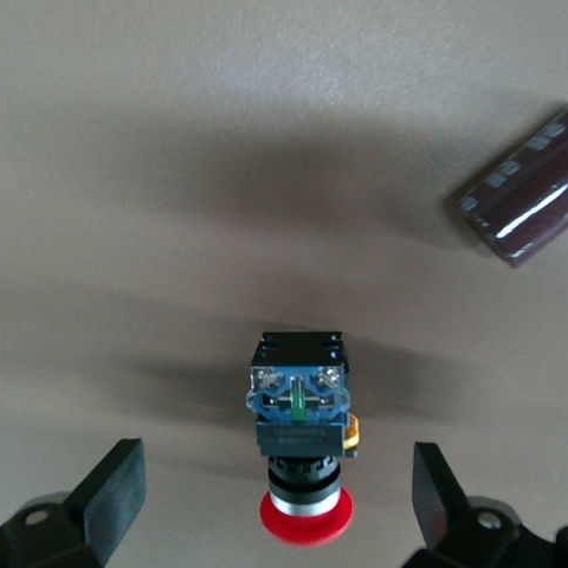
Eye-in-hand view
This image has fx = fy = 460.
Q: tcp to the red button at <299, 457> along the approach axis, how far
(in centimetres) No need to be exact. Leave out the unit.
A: 1
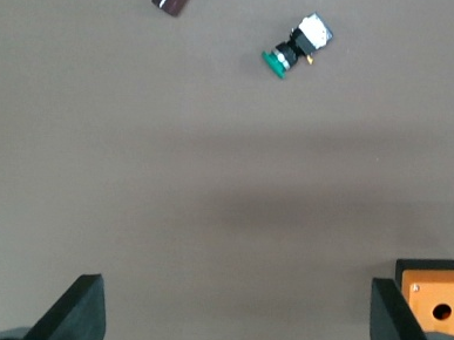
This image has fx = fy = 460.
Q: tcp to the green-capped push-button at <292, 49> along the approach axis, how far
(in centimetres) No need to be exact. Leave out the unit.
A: 37
